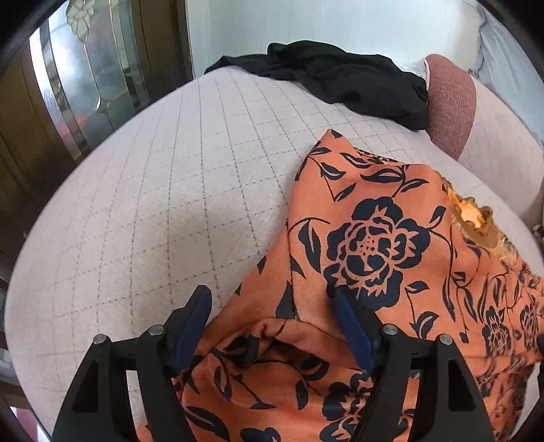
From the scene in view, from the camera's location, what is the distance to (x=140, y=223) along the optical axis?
0.16m

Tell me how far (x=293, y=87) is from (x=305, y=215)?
0.30m

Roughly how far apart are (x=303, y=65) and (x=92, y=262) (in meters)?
0.45

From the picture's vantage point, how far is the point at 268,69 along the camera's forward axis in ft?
1.08

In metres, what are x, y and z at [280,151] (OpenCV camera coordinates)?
(0.009, -0.091, 0.221)

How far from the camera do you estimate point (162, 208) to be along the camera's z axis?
0.17m

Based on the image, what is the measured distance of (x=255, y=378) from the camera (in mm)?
94

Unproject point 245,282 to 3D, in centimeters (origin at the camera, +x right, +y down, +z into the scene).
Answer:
(-1.6, 2.9, 12.5)

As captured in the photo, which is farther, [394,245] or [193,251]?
[193,251]

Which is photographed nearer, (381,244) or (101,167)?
(381,244)

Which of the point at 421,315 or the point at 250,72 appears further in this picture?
the point at 250,72

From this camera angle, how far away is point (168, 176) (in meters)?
0.20

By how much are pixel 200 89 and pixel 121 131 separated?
16.5 centimetres

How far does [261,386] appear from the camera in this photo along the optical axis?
90 millimetres

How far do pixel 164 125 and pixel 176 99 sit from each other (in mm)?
102

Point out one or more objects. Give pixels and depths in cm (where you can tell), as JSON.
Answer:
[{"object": "black garment", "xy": [339, 78], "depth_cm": 26.1}, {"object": "pale quilted cushion", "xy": [170, 204], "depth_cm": 17.6}, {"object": "dusty pink bolster", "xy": [448, 99]}]

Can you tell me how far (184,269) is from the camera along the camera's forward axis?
0.14 meters

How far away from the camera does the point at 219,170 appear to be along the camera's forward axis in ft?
0.66
